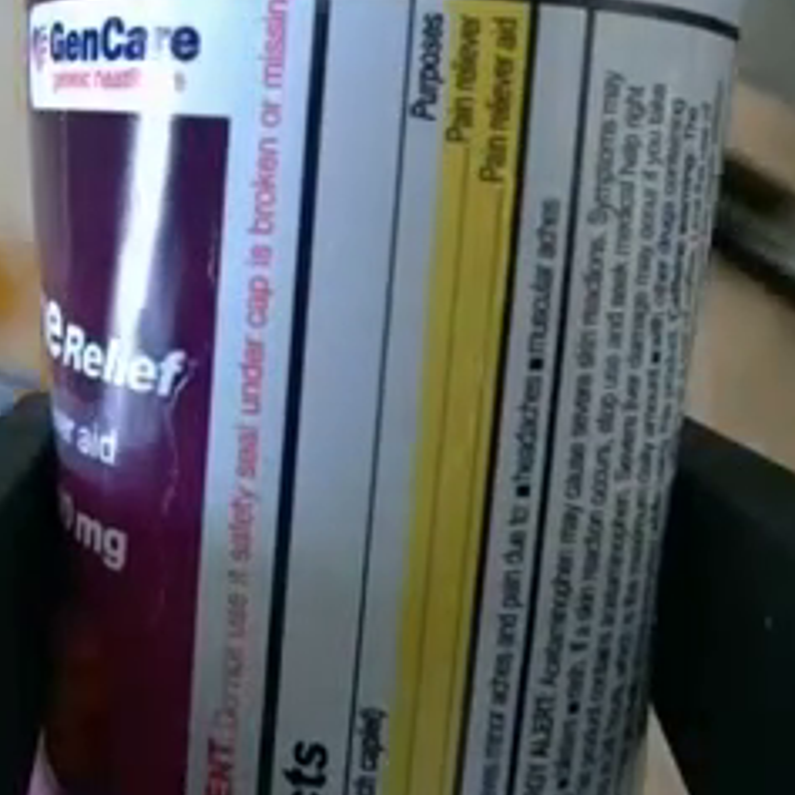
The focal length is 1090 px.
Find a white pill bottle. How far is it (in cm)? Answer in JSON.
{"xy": [380, 276], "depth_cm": 7.2}
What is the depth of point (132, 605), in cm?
7.9
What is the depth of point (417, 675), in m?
0.07
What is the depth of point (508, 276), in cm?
7.3
